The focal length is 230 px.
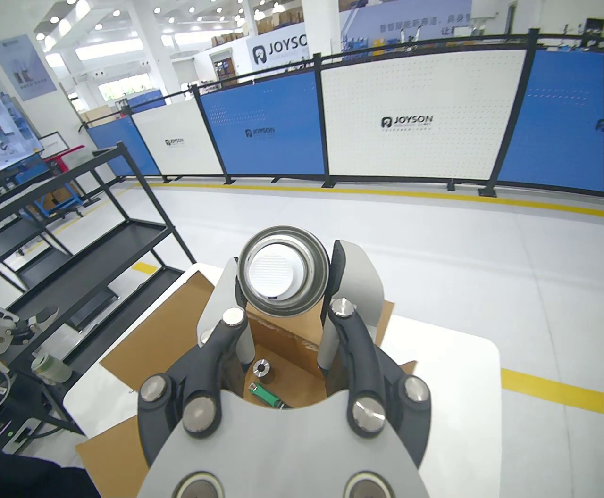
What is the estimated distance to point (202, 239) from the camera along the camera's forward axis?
2.213 meters

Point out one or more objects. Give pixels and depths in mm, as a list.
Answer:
- box [155, 329]: 417 mm
- socket [262, 369]: 519 mm
- wrench [265, 394]: 495 mm
- spray can [282, 276]: 92 mm

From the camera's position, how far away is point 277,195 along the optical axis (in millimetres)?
2644

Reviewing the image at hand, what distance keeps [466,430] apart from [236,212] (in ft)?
7.980

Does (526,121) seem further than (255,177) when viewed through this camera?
No

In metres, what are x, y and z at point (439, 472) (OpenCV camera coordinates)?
(0.244, 0.380, 0.363)

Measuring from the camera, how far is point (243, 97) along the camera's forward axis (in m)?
2.324

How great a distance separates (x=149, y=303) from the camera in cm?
117.2

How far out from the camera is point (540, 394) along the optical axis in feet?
2.669

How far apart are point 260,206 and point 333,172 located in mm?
896

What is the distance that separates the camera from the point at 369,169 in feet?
7.597

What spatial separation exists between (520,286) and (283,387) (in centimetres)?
146.0

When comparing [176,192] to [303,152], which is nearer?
[303,152]

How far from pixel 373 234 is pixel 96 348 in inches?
72.24

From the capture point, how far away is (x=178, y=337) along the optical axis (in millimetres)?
436

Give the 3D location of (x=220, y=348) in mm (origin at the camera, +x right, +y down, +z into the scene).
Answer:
(-25, 33, 76)

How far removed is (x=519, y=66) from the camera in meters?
1.362

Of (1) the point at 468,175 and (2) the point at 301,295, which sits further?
(1) the point at 468,175
